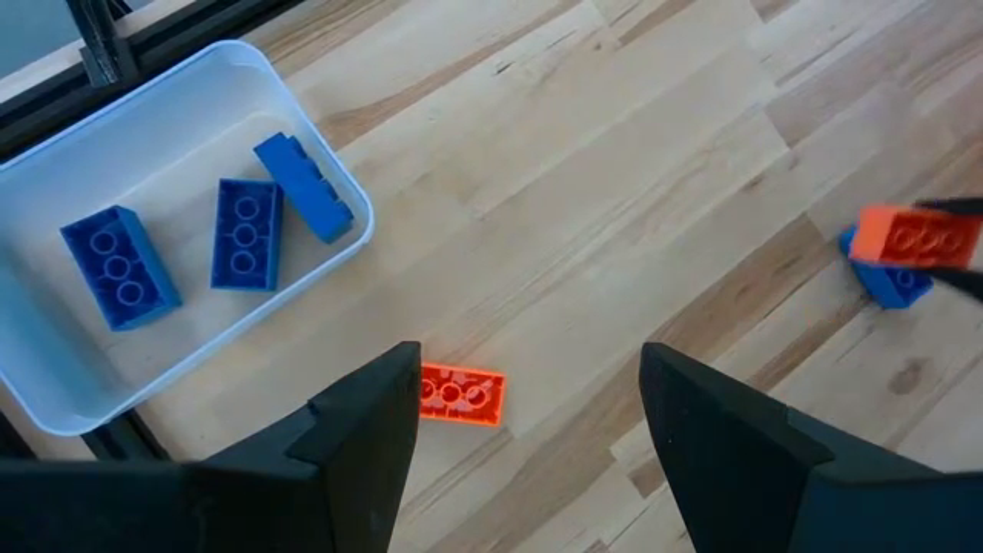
(1) the red-orange block seen at [906, 237] vs the blue brick seen at [896, 284], which is further away
Solution: The blue brick
(2) Guess the length of the blue block seen at [108, 238].
Solution: Approx. 66 mm
(3) How far from the camera would you say the blue block seen at [108, 238] is?
Solution: Approx. 278 mm
